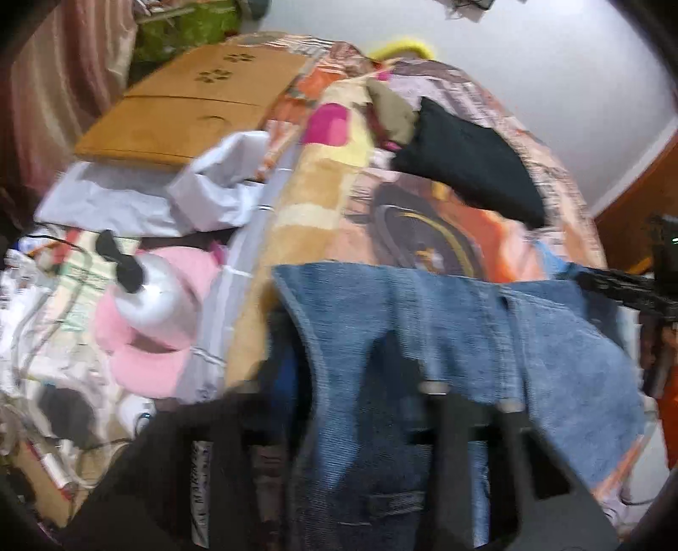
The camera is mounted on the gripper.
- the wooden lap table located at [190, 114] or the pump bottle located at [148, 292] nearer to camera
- The pump bottle.
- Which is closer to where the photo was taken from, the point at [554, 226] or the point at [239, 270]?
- The point at [239, 270].
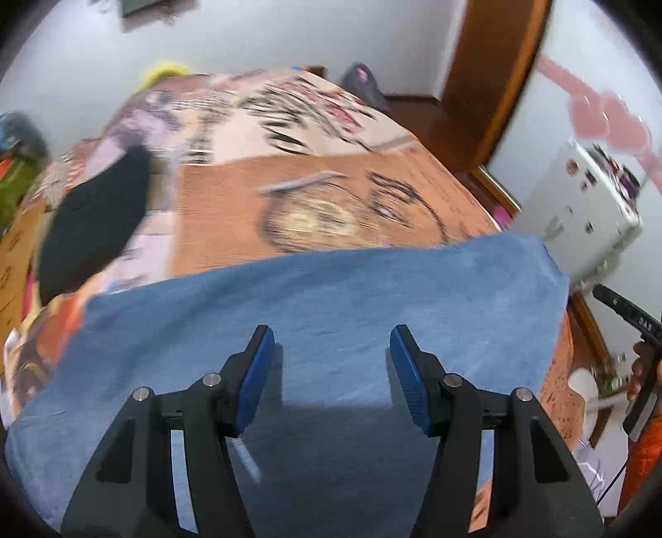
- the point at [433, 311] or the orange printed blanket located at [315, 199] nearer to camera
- The point at [433, 311].
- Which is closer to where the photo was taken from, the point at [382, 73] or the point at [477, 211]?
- The point at [477, 211].
